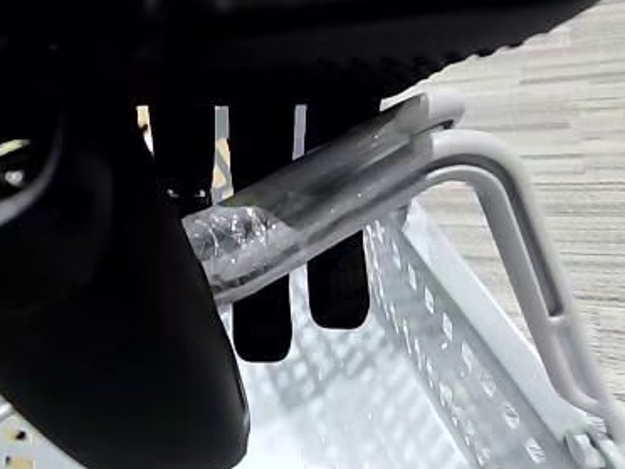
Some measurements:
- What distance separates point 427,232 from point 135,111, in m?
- 0.216 m
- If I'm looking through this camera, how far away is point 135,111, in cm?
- 6.1 cm
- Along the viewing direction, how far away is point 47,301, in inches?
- 2.2 in
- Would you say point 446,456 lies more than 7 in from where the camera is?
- yep
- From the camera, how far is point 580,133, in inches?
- 47.9 in
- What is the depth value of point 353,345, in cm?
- 41.3 cm
